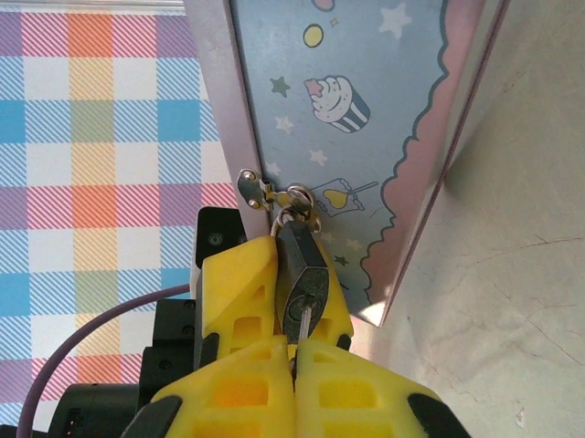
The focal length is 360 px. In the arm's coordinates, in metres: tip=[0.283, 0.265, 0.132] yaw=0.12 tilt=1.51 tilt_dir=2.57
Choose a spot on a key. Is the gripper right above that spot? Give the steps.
Key: at (308, 321)
Spot straight below the gripper: right of the picture
Error right in the picture ≈ -0.016 m
Error up in the picture ≈ 0.008 m
Picture right, in the arm's axes = (cos(yaw), sin(yaw)) = (cos(0.12), sin(0.12)) = (0.993, 0.120)
Picture up, in the arm's axes = (-sin(yaw), cos(yaw)) = (-0.120, 0.993)
Move = error right * picture right + error up * picture up = -0.016 * (0.993, 0.120) + 0.008 * (-0.120, 0.993) = (-0.017, 0.006) m
Target = tip + move = (0.283, 0.265) + (-0.017, 0.006) = (0.266, 0.271) m
Distance to move = sqrt((-0.017)^2 + 0.006^2) = 0.018 m
Lined up (within 0.02 m)? 0.018 < 0.02, so yes
